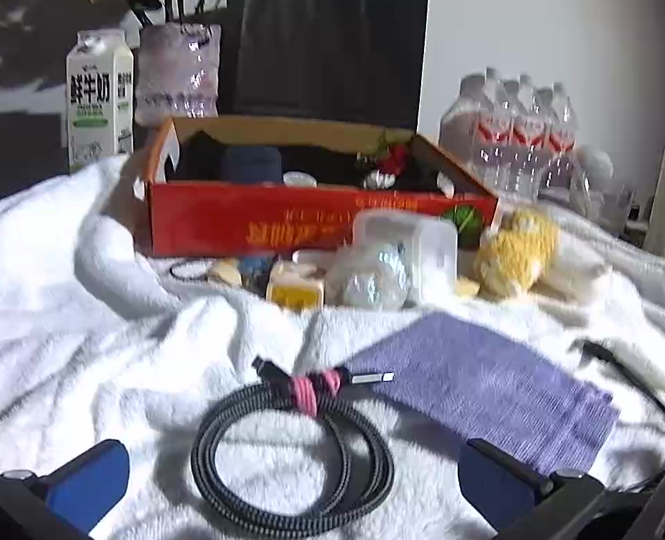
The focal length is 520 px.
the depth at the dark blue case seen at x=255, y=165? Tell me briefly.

Looks like 21.5 inches.

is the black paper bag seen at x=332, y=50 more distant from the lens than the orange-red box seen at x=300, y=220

yes

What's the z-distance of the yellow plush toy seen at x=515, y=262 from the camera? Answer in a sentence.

That's 16.3 inches.

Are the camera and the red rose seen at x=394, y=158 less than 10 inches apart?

no

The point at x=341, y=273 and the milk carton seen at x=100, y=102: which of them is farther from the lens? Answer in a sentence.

The milk carton seen at x=100, y=102, it's more distant.

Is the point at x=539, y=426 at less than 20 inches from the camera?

yes

